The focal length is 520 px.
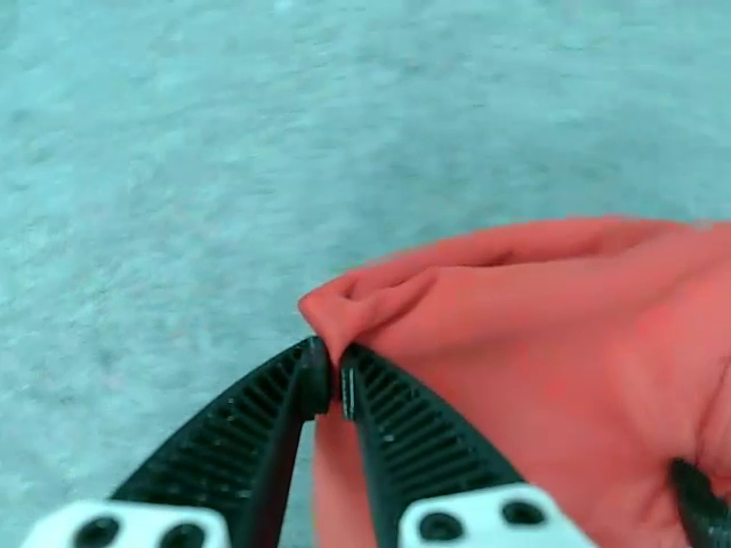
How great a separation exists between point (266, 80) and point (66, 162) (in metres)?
0.121

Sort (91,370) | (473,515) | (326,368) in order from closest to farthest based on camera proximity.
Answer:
1. (473,515)
2. (326,368)
3. (91,370)

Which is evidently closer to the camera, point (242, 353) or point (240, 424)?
point (240, 424)

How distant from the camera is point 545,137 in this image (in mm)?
321

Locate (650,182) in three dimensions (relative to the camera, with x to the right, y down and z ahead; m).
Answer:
(0.184, -0.053, 0.322)

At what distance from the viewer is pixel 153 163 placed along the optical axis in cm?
29.2

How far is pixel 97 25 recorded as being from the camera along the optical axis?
299 mm

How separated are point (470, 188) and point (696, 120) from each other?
15.8cm

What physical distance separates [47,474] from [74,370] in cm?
5.1

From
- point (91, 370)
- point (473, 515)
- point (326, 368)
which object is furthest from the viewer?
point (91, 370)

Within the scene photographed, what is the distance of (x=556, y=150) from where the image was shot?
320mm

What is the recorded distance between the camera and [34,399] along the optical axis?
260 mm

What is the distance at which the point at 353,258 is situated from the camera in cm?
29.5

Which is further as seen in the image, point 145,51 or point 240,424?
point 145,51

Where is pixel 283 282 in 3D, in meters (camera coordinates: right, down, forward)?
(-0.037, 0.008, 0.289)

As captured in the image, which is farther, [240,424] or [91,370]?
[91,370]

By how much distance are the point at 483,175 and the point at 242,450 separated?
26.2cm

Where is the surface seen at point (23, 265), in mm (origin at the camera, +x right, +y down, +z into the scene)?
(-170, -1, 270)

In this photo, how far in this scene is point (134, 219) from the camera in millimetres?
285

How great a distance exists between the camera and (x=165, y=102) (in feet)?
0.980

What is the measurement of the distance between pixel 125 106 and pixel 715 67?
374mm

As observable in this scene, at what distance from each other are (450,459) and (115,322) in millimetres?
231

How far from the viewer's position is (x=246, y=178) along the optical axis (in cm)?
29.7
